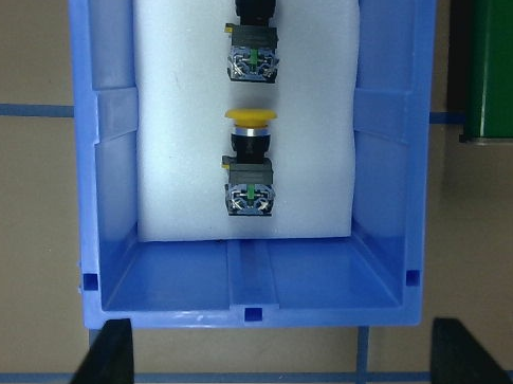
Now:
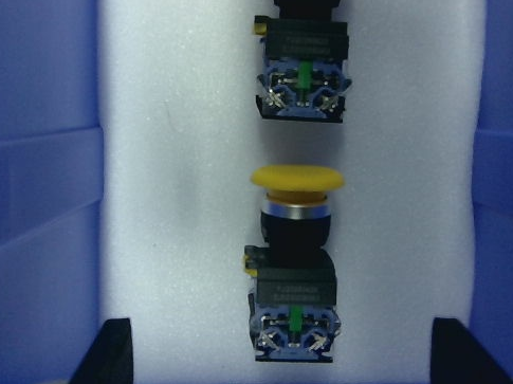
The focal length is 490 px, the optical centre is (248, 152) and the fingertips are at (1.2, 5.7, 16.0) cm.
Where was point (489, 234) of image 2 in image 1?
[362, 147]
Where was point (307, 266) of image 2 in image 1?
[256, 162]
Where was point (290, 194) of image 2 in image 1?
[247, 123]
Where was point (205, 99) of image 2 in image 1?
[198, 70]
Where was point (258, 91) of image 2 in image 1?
[228, 65]
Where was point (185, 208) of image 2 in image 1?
[187, 135]
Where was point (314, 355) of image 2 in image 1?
[261, 212]
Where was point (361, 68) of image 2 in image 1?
[288, 51]
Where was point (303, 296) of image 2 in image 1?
[254, 179]
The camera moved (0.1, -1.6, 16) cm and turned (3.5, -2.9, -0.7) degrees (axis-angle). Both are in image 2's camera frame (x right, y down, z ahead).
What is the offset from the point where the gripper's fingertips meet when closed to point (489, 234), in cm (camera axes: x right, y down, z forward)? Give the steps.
Same point in image 1: (362, 147)
Lens distortion: small
With the camera's turn undone = (362, 147) rotated by (-3.5, 2.9, 0.7) degrees = (389, 179)
Disparity in x = 389 - 489 = -100 px
Pixels from centre = 389 - 248 = 141 px
Depth = (focal length · move right - pixels from centre · move ahead) / disparity = (490 · 0.1 - 141 · 16) / (-100) = (49 - 2256) / (-100) = -2207 / (-100) = 22.1 cm
Right of the camera = (x - centre x) · depth / focal length = (489 - 248) · 22.1 / 490 = 10.9 cm
Down from the camera = (y - centre y) · depth / focal length = (234 - 152) · 22.1 / 490 = 3.7 cm
From the fingertips = (right, down, depth) - fingertips = (10.9, 3.7, 22.1) - (1.2, 5.7, 16.0) = (9.7, -2.0, 6.1) cm
Between the fingers? no
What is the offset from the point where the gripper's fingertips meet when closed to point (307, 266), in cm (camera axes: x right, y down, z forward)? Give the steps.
Same point in image 1: (256, 162)
Lens distortion: small
With the camera's turn undone = (256, 162) rotated by (-3.5, 2.9, 0.7) degrees = (281, 192)
Disparity in y = 192 - 266 = -74 px
Pixels from centre = 192 - 152 = 40 px
Depth = (focal length · move down - pixels from centre · move ahead) / disparity = (490 · (-1.6) - 40 · 16) / (-74) = (-784 - 640) / (-74) = -1424 / (-74) = 19.2 cm
Right of the camera = (x - centre x) · depth / focal length = (307 - 248) · 19.2 / 490 = 2.3 cm
Down from the camera = (y - centre y) · depth / focal length = (266 - 152) · 19.2 / 490 = 4.5 cm
From the fingertips = (right, down, depth) - fingertips = (2.3, 4.5, 19.2) - (1.2, 5.7, 16.0) = (1.1, -1.2, 3.2) cm
Between the fingers? no
